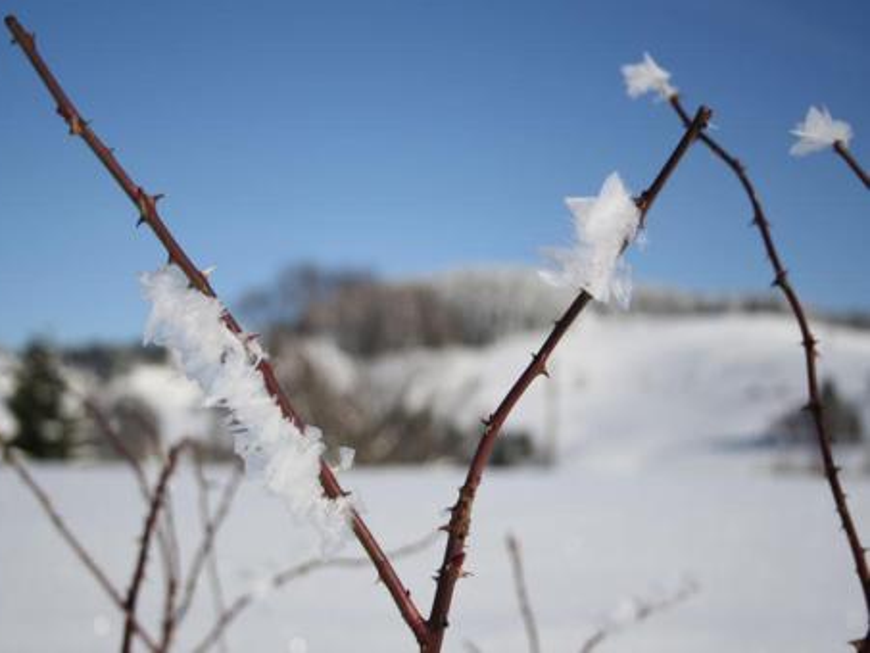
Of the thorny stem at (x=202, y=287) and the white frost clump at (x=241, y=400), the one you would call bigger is the thorny stem.
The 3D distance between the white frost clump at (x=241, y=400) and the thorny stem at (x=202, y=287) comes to 3.8 cm.
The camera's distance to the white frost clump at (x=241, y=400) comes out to 35.0 cm.
